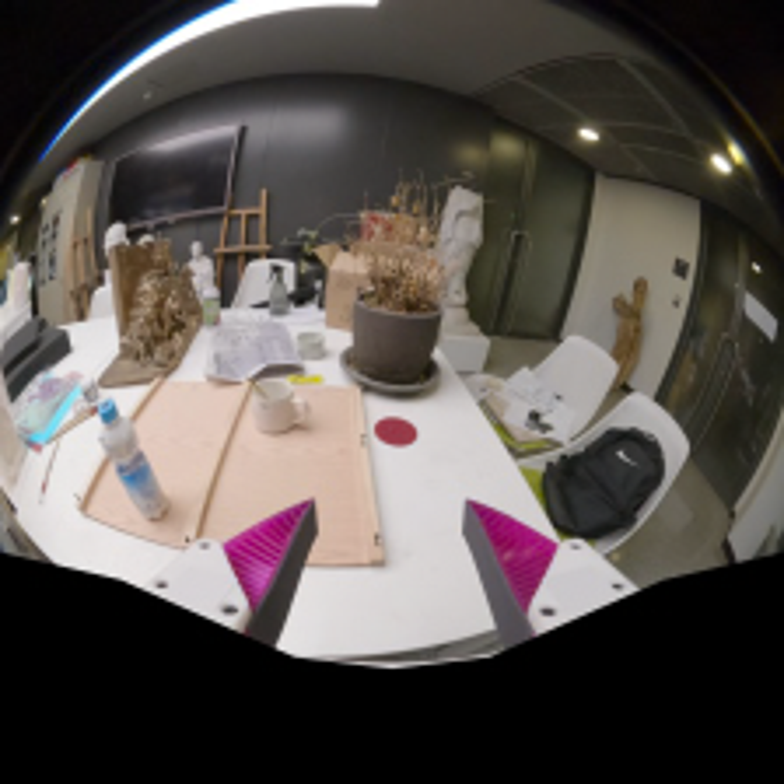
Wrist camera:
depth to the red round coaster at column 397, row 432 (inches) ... 25.2
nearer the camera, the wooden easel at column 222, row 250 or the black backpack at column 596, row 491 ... black backpack
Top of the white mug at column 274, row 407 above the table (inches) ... 3.1
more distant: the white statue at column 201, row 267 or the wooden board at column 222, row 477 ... white statue
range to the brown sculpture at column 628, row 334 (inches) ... 97.8
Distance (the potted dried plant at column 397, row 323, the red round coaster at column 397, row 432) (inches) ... 9.3
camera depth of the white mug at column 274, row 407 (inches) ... 21.4
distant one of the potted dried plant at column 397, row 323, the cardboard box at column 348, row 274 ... cardboard box
